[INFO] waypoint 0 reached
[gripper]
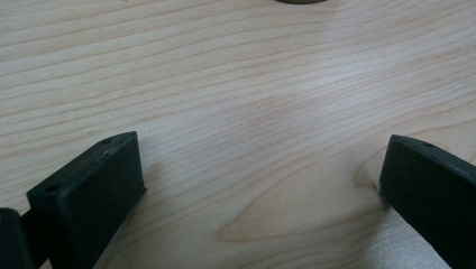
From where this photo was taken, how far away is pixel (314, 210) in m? 0.093 m
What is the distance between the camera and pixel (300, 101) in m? 0.113 m
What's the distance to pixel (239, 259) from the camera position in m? 0.086 m
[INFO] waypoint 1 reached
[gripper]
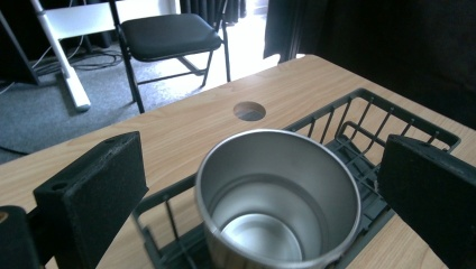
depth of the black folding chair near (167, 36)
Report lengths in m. 0.980 m
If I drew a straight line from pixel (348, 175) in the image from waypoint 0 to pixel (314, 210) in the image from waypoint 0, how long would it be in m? 0.021 m
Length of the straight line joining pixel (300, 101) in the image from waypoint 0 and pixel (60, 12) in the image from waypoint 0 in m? 0.143 m
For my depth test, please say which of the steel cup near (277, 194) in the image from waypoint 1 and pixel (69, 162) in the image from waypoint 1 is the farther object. Pixel (69, 162) in the image from waypoint 1
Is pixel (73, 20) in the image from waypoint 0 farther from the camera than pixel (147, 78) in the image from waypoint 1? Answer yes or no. No
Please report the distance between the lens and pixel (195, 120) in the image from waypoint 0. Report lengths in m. 0.109 m
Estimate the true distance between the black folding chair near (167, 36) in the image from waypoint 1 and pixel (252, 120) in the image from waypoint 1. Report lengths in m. 0.786 m
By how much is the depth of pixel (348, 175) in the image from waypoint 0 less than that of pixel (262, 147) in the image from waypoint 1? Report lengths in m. 0.052 m
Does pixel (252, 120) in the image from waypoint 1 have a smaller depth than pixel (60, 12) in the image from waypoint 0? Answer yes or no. No
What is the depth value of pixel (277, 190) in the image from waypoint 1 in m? 0.164 m
